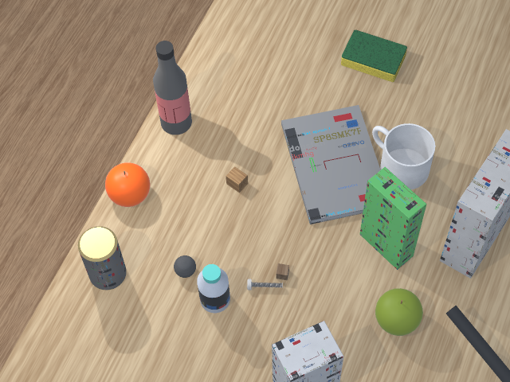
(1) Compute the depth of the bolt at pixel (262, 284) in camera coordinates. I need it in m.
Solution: 1.8
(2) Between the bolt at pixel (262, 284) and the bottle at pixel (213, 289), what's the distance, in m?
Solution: 0.1
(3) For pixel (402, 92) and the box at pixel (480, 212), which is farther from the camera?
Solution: pixel (402, 92)
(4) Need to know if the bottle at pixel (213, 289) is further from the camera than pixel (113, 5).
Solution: Nope.
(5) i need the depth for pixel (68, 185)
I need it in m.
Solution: 2.8
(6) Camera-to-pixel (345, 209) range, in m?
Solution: 1.8
